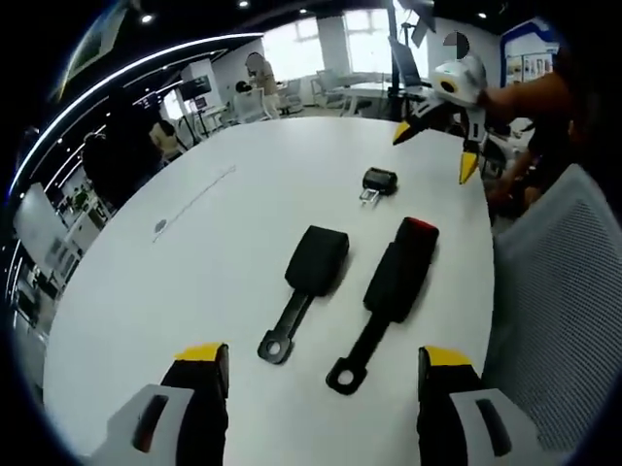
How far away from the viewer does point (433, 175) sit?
~13.7 inches
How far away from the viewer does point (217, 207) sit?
~14.3 inches
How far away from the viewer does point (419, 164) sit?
~14.9 inches
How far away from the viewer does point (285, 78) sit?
~127.6 inches
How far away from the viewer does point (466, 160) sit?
~8.6 inches
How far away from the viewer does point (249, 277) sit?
~9.9 inches
